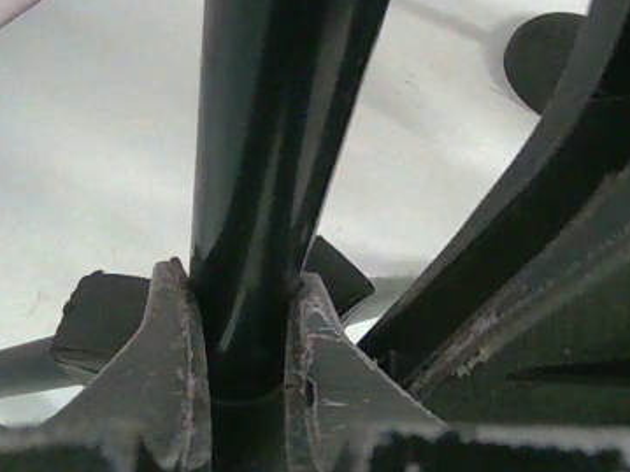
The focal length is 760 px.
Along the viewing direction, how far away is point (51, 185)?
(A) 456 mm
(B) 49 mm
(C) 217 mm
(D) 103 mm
(A)
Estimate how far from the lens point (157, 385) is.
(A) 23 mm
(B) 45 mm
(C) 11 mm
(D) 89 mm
(D)
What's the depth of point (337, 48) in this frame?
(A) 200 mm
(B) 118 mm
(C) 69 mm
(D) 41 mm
(C)
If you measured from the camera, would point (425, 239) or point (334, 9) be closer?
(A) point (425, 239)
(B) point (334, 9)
(B)
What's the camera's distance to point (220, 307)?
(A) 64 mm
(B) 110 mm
(B)
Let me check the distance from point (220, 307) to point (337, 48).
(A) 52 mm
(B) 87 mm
(A)
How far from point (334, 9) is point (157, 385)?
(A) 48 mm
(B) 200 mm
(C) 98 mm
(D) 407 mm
(A)
